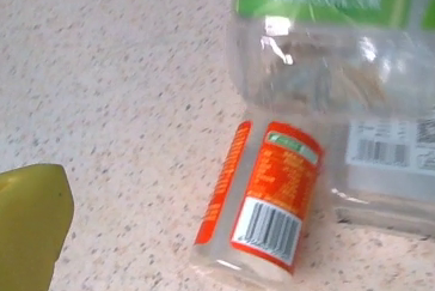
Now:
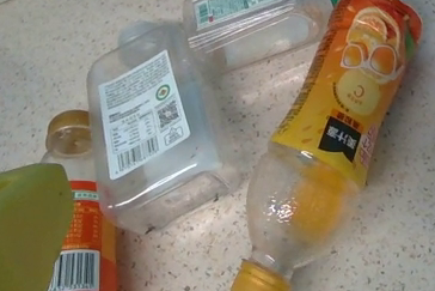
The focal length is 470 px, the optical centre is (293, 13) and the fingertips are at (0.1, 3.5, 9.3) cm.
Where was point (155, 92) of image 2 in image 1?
[425, 94]
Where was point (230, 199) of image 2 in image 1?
[433, 244]
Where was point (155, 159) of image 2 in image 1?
[401, 175]
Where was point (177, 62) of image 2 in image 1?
out of view
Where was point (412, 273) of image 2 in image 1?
out of view
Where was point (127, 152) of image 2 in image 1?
[371, 142]
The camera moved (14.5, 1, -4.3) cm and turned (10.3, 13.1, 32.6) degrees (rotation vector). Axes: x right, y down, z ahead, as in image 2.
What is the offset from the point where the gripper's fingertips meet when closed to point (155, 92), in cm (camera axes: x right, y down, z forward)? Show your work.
Same point in image 1: (425, 94)
Lens distortion: small
With the camera's turn undone = (425, 94) rotated by (-10.3, -13.1, -32.6) degrees = (367, 119)
Disparity in x = 367 - 155 = 212 px
Pixels from centre = 367 - 293 = 74 px
Depth = (focal length * move right - pixels from centre * move ahead) / disparity = (470 * 14.5 - 74 * (-4.3)) / 212 = (6815 - (-318.2)) / 212 = 7133.2 / 212 = 33.6 cm
Right of the camera = (x - centre x) * depth / focal length = (155 - 293) * 33.6 / 470 = -9.9 cm
Down from the camera = (y - centre y) * depth / focal length = (92 - 13) * 33.6 / 470 = 5.6 cm
From the fingertips = (right, down, depth) - fingertips = (-9.9, 5.6, 33.6) - (0.1, 3.5, 9.3) = (-10.0, 2.1, 24.3) cm
Would the fingertips close on that exact spot? no
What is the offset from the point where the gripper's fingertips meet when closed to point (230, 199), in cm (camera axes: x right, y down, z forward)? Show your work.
Same point in image 1: (433, 244)
Lens distortion: small
With the camera's turn undone = (433, 244) rotated by (-10.3, -13.1, -32.6) degrees = (460, 244)
Disparity in x = 460 - 230 = 230 px
Pixels from centre = 460 - 293 = 167 px
Depth = (focal length * move right - pixels from centre * move ahead) / disparity = (470 * 14.5 - 167 * (-4.3)) / 230 = (6815 - (-718.1)) / 230 = 7533.1 / 230 = 32.8 cm
Right of the camera = (x - centre x) * depth / focal length = (230 - 293) * 32.8 / 470 = -4.4 cm
Down from the camera = (y - centre y) * depth / focal length = (199 - 13) * 32.8 / 470 = 13.0 cm
From the fingertips = (right, down, depth) - fingertips = (-4.4, 13.0, 32.8) - (0.1, 3.5, 9.3) = (-4.5, 9.5, 23.5) cm
Would the fingertips close on that exact spot? no
